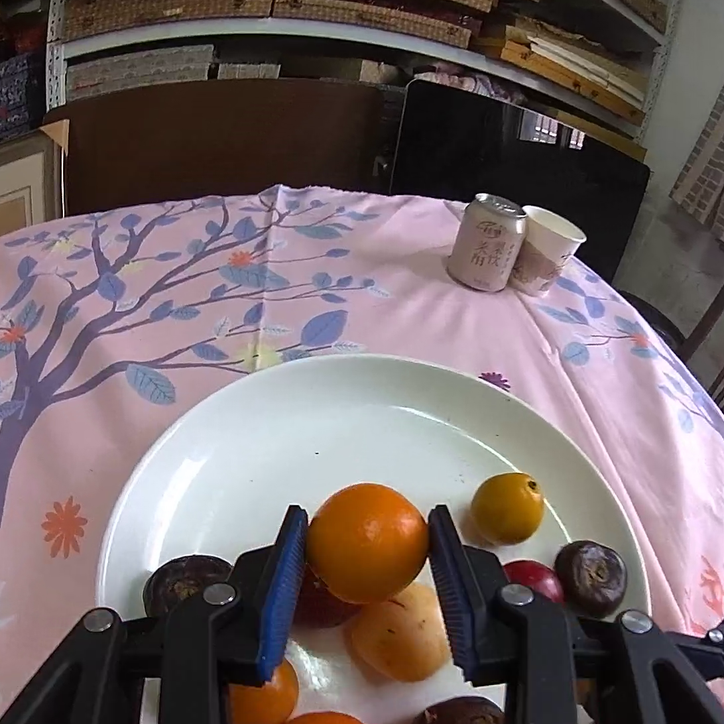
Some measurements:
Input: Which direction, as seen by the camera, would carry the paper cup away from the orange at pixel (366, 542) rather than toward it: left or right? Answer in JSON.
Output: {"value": "right"}
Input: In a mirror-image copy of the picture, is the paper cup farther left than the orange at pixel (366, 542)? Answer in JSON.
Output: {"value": "yes"}
